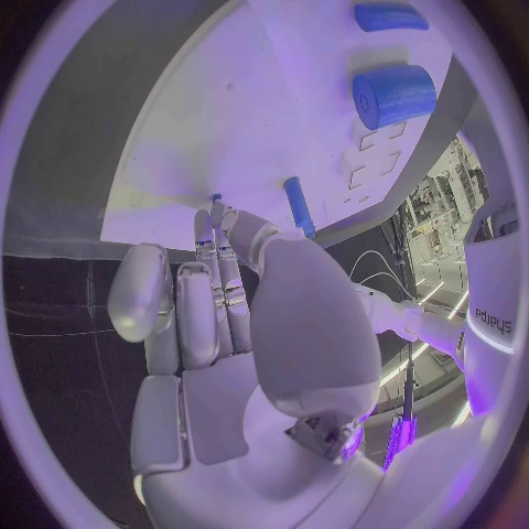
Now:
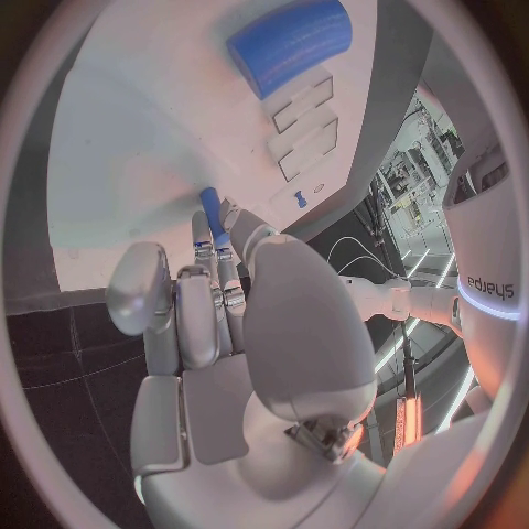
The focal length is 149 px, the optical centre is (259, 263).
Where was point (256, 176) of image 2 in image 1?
[324, 177]
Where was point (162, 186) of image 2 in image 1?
[255, 161]
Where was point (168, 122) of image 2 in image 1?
[289, 108]
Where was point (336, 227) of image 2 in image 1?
[361, 238]
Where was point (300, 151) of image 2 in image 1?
[368, 169]
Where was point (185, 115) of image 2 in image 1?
[304, 109]
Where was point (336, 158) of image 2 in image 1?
[384, 177]
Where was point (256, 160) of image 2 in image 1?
[331, 164]
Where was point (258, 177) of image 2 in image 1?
[325, 179]
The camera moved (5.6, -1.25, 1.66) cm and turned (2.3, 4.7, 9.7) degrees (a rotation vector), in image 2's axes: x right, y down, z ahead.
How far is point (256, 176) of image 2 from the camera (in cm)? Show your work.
Same point in image 1: (324, 177)
Lens distortion: too large to triangulate
Estimated depth ≈ 15.5 cm
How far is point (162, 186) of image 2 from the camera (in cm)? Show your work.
Same point in image 1: (255, 161)
Lens distortion: too large to triangulate
Estimated depth ≈ 10.3 cm
